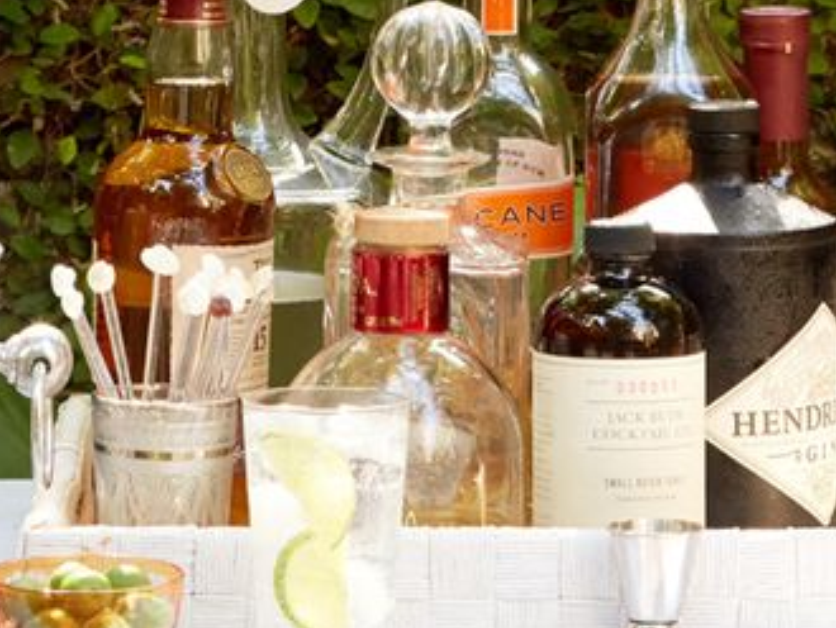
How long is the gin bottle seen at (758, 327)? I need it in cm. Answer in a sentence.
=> The real-world length of the gin bottle seen at (758, 327) comes to approximately 19.7 centimeters.
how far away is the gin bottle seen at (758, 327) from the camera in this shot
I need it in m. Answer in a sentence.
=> From where the picture was taken, the gin bottle seen at (758, 327) is about 1.895 meters away.
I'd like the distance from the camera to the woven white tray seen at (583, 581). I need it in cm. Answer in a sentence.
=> In this image, the depth of the woven white tray seen at (583, 581) is roughly 185.5 centimeters.
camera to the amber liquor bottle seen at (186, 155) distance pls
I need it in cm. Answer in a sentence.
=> Along the camera's viewing axis, the amber liquor bottle seen at (186, 155) is 193.9 centimeters out.
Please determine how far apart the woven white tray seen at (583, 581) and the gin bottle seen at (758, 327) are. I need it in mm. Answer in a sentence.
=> The 3D distance between the woven white tray seen at (583, 581) and the gin bottle seen at (758, 327) comes to 142 millimeters.
